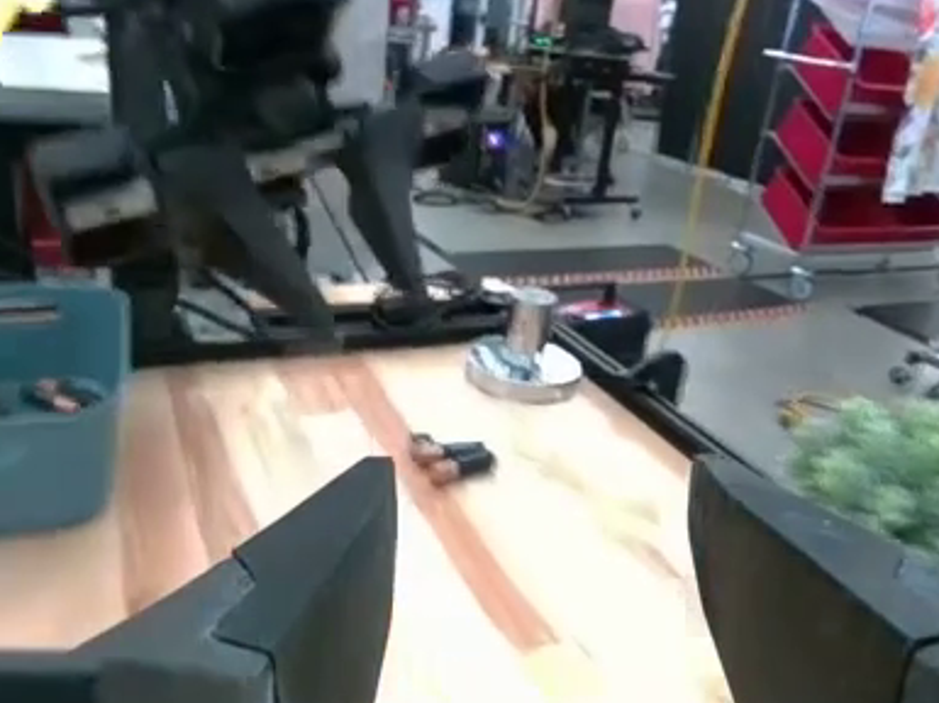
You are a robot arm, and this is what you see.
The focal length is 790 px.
From the tips of the fingers, how far is it to the green plant at x=903, y=465? -> Around 12.5 inches
